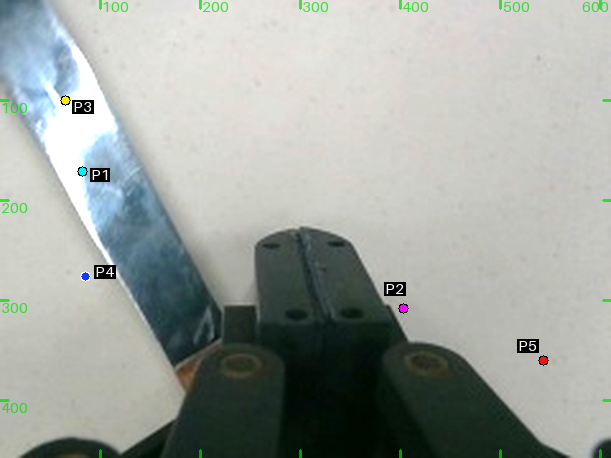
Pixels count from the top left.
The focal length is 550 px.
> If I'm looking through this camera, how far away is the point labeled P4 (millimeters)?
105
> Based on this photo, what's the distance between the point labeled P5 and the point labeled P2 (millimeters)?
35
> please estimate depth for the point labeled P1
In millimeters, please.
107
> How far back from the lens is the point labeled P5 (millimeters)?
127
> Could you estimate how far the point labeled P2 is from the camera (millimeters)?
120
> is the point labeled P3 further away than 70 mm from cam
yes
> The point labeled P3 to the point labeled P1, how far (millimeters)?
15
